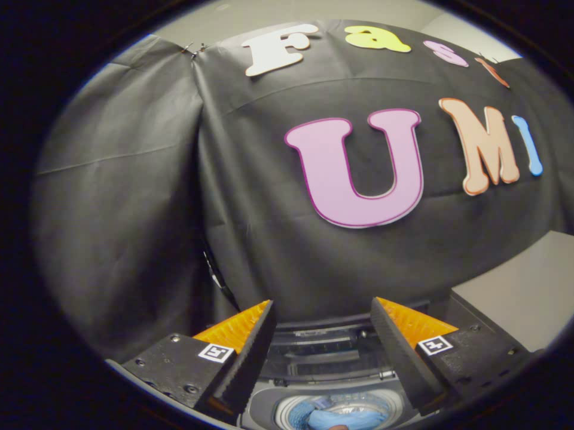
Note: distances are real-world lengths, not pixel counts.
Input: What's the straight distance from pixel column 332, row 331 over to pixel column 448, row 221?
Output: 39.4 centimetres
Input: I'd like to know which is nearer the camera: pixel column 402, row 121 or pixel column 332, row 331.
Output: pixel column 332, row 331
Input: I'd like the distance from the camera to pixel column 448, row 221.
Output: 35.2 centimetres
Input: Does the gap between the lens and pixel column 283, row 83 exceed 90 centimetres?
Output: nope
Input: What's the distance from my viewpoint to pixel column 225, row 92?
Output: 43.3 centimetres
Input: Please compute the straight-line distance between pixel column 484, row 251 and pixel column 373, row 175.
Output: 42.2 centimetres
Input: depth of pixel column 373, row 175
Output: 38.2 centimetres
